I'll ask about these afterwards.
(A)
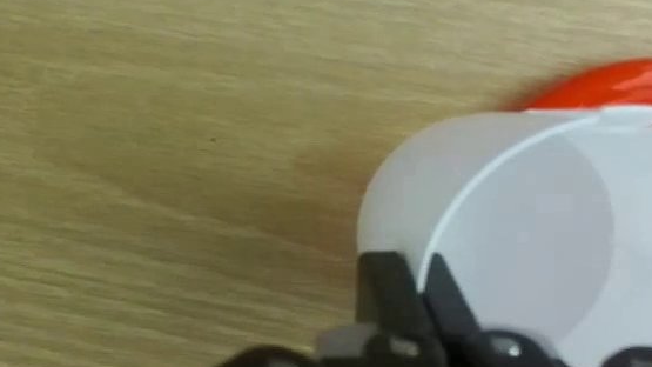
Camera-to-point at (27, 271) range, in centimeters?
About 26.1 centimeters
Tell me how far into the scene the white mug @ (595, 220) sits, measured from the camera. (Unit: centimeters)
About 22.0 centimeters
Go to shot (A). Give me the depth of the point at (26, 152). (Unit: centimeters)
About 25.6 centimeters
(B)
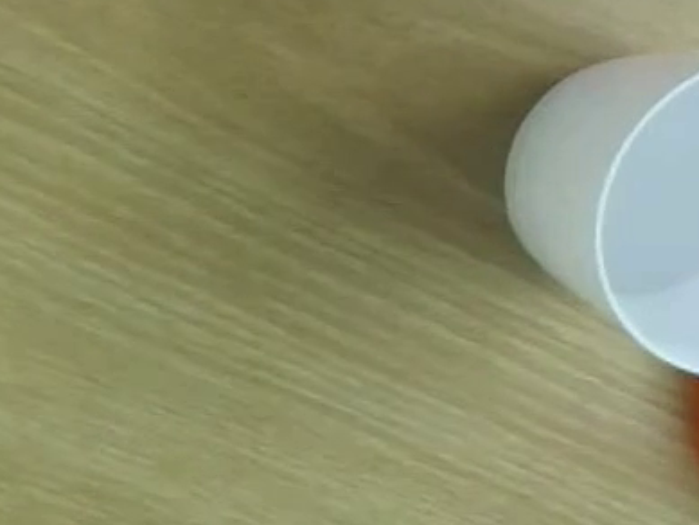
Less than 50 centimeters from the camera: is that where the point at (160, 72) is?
Yes
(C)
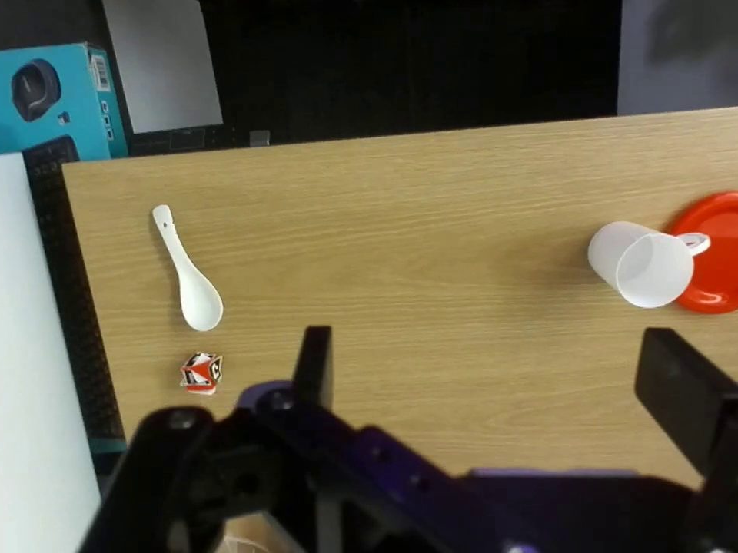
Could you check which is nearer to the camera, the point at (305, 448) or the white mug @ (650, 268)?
The point at (305, 448)
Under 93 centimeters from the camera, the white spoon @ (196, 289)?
Yes
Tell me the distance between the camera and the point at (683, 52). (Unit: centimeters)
About 99.5 centimeters
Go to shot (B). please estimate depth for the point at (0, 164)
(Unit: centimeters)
About 37.2 centimeters
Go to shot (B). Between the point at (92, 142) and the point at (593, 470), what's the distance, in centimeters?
About 18.2 centimeters
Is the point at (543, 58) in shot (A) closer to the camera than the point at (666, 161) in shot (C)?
Yes
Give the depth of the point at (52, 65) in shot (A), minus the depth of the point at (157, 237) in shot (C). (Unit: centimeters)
-36.5 centimeters
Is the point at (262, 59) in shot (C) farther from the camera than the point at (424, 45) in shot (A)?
Yes
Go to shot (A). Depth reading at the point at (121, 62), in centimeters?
About 25.6 centimeters
